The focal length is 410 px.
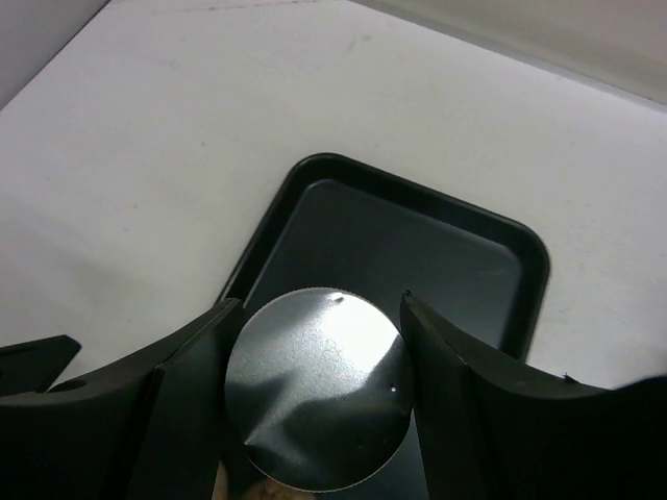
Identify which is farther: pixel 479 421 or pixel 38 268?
pixel 38 268

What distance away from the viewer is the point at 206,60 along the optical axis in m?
0.452

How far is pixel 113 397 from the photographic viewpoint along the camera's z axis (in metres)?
0.066

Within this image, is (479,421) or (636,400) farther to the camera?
(479,421)

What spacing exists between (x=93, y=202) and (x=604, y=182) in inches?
19.40

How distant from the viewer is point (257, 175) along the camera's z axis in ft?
1.302

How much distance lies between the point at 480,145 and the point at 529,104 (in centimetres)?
7.9

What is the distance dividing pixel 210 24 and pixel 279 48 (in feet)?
0.304

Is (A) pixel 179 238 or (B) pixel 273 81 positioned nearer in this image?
(A) pixel 179 238

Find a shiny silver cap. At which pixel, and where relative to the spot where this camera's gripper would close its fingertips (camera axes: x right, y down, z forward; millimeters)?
(314,385), offset (-1, 16, -40)

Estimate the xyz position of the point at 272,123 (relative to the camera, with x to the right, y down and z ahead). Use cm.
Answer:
(-6.4, -13.3, 41.9)

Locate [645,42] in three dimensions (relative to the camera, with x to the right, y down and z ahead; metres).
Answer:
(0.303, -0.207, 0.397)

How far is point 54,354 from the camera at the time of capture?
221 mm

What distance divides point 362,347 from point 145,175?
14.06 inches

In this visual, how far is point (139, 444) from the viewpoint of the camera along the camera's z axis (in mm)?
72

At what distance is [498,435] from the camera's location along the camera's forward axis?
0.203 feet

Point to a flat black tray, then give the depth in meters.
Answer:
(417, 240), 0.372 meters

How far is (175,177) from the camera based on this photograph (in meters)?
0.397

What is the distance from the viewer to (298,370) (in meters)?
0.111
